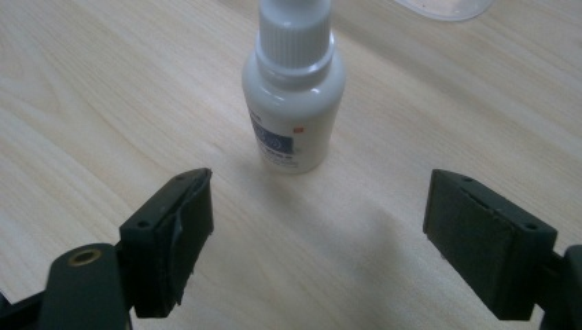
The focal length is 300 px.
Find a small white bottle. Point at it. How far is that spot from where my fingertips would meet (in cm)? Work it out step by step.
Where the fingertips would meet: at (314, 182), depth ≈ 11.2 cm
Small white bottle: at (294, 73), depth ≈ 7.1 cm
Ahead = object depth - fingertip depth = 7.1 - 11.2 = -4.1 cm
Right of the fingertips ≈ -0.8 cm
Down from the fingertips ≈ -2.8 cm
Straight-line distance = √(ahead² + right² + down²) = √((-4.1)² + (-0.8)² + (-2.8)²) = 5.0 cm
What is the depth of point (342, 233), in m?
0.119
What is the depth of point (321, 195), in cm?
12.4
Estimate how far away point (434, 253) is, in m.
0.116
